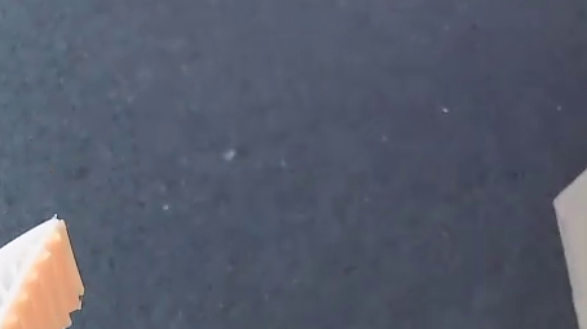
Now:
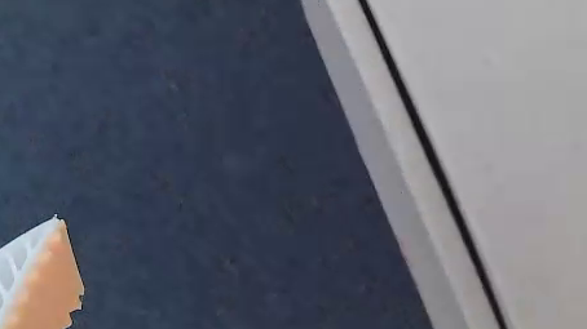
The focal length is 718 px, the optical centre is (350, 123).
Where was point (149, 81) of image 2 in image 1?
[425, 227]
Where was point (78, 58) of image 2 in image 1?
[365, 196]
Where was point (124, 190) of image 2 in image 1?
[390, 309]
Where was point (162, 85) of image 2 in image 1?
[435, 232]
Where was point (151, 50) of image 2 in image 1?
[430, 203]
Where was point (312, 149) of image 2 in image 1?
[542, 298]
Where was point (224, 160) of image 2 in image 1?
[475, 298]
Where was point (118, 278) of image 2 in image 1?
out of view
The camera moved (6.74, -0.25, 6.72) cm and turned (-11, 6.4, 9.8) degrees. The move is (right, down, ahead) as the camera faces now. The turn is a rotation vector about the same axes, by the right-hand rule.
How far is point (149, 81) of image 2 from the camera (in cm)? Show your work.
Match in image 1: (425, 227)
Lens distortion: too large to triangulate
Depth by eye ~ 23.1 cm
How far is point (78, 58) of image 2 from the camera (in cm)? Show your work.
Match in image 1: (365, 196)
Lens distortion: too large to triangulate
Depth by eye ~ 23.1 cm
